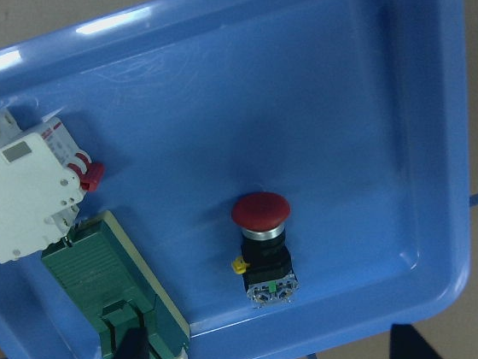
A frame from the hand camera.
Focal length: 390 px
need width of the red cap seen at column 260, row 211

Best guess: 3.4 cm.

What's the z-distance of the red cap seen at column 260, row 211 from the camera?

That's 23.7 cm.

